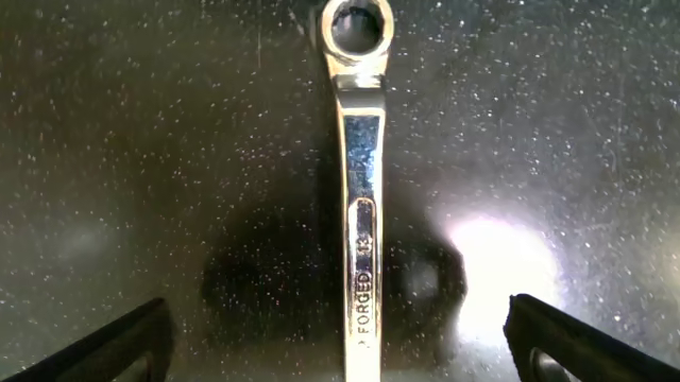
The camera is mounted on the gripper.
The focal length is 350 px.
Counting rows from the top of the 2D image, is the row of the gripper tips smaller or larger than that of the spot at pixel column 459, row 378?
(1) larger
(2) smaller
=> (2)
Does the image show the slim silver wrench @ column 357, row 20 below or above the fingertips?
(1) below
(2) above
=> (2)
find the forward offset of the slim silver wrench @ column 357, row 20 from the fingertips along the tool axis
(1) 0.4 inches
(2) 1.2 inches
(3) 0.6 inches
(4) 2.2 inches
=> (4)
